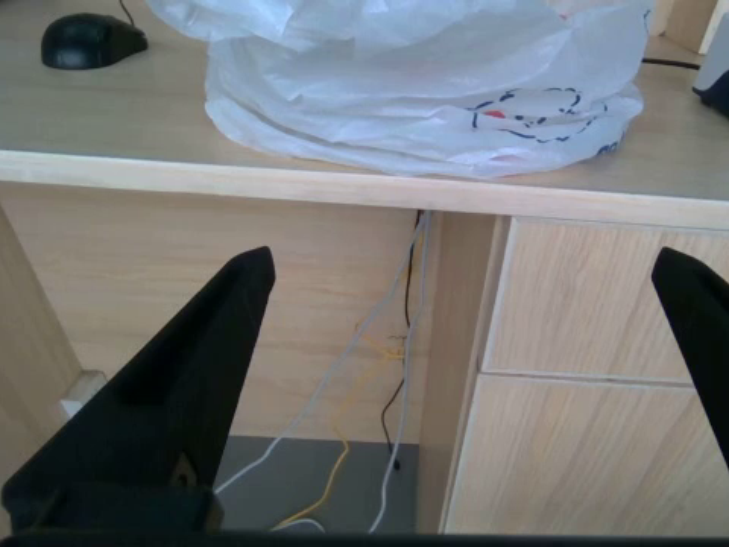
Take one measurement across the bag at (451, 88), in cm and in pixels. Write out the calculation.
Physical size ≈ 25.9 cm
Edges: (205, 88), (637, 88)
Apparent size = 637 - 205 = 432 px
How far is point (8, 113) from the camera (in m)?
0.308
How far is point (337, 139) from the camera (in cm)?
25.6
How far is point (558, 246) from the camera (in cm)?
29.9
